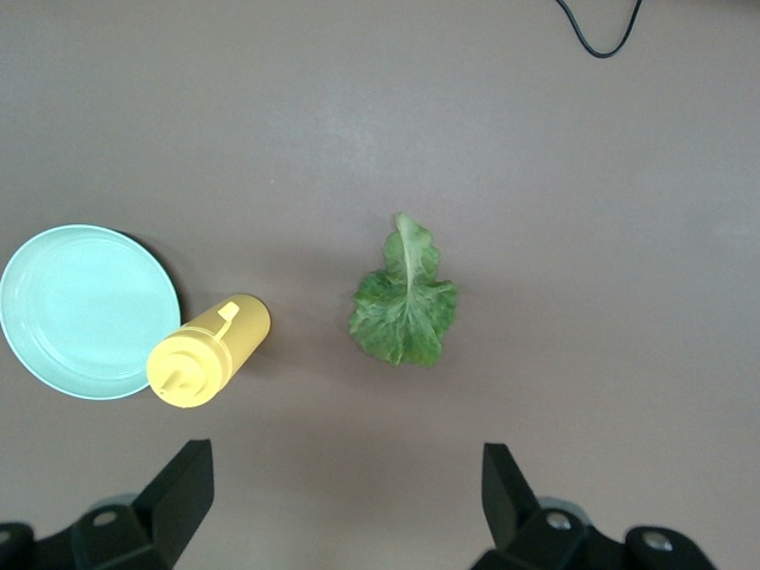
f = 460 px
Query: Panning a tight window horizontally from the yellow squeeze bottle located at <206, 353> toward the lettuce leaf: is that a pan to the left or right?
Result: Right
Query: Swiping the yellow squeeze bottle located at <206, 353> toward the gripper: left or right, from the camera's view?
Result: Right
